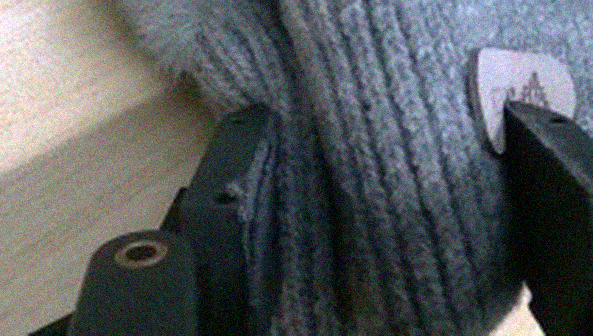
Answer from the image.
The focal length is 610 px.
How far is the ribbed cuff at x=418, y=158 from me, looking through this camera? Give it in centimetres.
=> 9.0
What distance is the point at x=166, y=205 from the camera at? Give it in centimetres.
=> 11.8
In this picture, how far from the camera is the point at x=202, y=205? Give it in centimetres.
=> 7.1
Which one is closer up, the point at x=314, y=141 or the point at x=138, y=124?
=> point at x=314, y=141
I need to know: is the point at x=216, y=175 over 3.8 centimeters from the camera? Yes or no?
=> Yes.
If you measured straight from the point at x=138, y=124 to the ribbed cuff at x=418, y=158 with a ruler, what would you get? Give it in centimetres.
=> 5.7
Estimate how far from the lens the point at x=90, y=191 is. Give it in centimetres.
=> 11.2
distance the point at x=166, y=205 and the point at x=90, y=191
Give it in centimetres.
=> 1.4
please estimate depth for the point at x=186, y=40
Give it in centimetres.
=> 11.6
